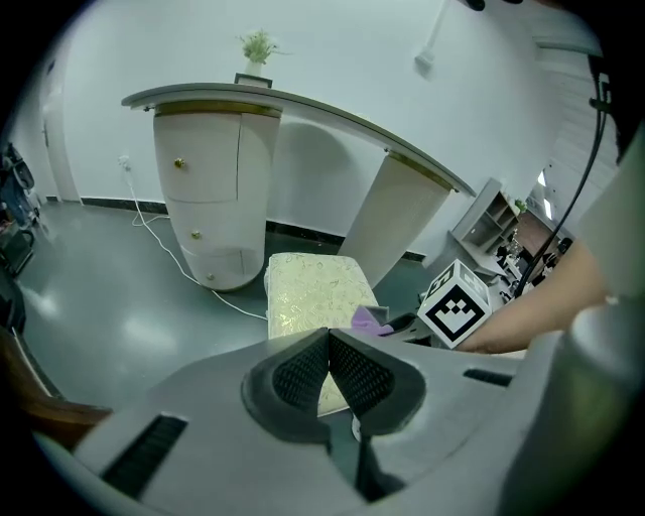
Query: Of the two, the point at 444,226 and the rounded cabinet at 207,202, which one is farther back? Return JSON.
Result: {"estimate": "point at 444,226"}
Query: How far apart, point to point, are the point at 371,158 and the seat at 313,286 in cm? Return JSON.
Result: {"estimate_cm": 81.2}
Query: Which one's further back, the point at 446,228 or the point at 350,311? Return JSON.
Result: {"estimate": "point at 446,228"}
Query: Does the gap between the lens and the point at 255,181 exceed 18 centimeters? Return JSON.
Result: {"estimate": true}
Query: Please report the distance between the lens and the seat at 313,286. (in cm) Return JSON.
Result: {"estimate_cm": 32.9}
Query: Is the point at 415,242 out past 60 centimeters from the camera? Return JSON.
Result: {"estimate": true}
